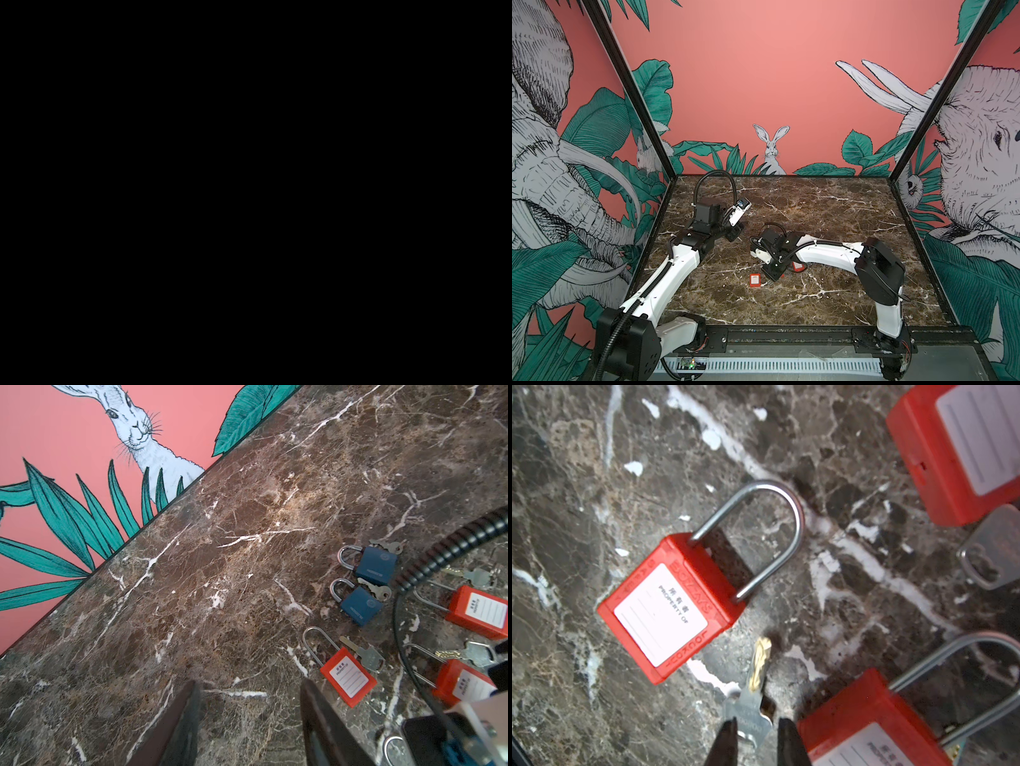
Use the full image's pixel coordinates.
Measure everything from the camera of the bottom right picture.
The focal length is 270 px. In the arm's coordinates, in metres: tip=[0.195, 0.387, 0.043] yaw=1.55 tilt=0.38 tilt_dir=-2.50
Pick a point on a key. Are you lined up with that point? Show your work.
Key: at (750, 700)
Spot straight below the gripper: (767, 687)
Gap right in the image: about -0.008 m
Gap up in the image: about -0.007 m
Image right, in the arm's axes = (cos(yaw), sin(yaw)) = (cos(1.55), sin(1.55)) = (0.021, 1.000)
Image up, in the arm's axes = (-sin(yaw), cos(yaw)) = (-1.000, 0.021)
Move = gap right * image right + gap up * image up = -0.008 * (0.021, 1.000) + (-0.007) * (-1.000, 0.021) = (0.007, -0.008) m
New position = tip + move = (0.195, 0.387) + (0.007, -0.008) = (0.202, 0.379) m
Length of the move = sqrt(0.007^2 + (-0.008)^2) = 0.011 m
Lined up (within 0.02 m)? 0.011 < 0.02, so yes
